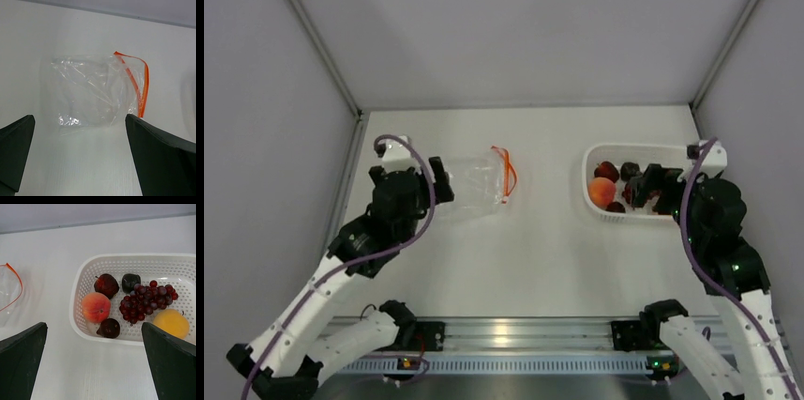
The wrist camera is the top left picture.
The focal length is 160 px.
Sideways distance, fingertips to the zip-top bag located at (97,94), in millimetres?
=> Right by 51 mm
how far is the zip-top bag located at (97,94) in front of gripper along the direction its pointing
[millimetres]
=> 229 mm
